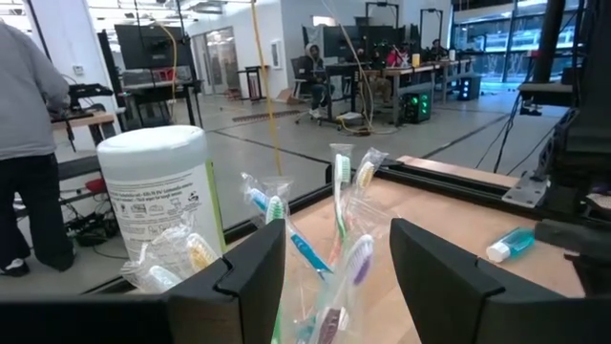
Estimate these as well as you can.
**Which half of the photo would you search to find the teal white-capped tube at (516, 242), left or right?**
Right.

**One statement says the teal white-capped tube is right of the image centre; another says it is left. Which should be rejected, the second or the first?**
The second.

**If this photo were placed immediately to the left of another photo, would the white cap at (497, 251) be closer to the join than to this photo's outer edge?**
Yes.

